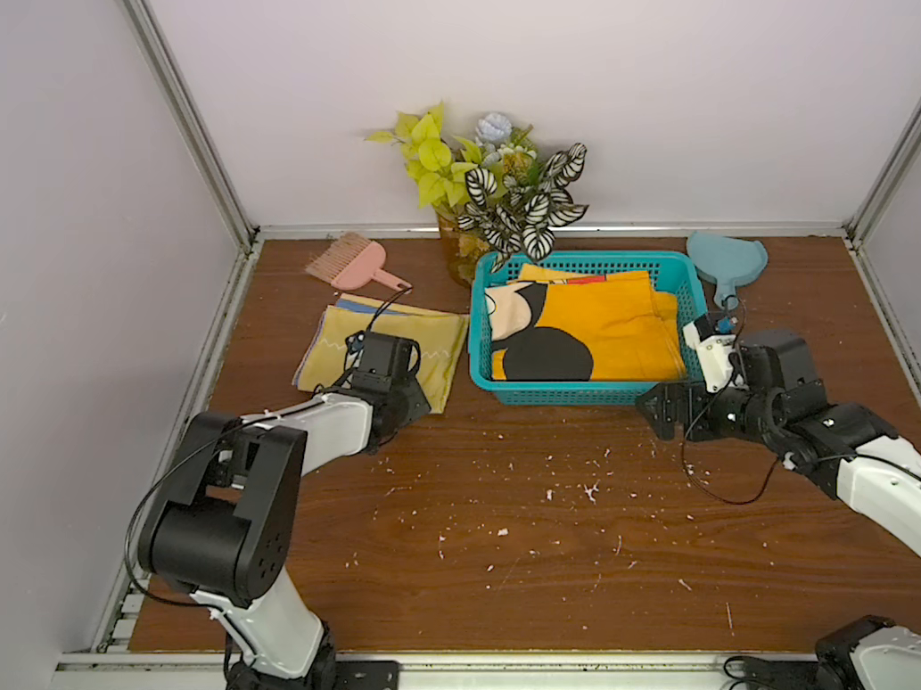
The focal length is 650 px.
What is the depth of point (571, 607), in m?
0.81
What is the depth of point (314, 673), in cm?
65.9
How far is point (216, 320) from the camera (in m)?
1.18
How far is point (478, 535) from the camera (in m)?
0.88
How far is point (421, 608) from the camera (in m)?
0.82
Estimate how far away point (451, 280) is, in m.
1.16
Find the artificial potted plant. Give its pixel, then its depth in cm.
(503, 190), 93.2 cm
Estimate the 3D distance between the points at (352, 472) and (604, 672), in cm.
42.3
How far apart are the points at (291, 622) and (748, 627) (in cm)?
54.2
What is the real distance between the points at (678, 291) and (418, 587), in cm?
59.2
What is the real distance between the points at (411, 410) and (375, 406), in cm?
19.2
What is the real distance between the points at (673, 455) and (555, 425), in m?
0.18
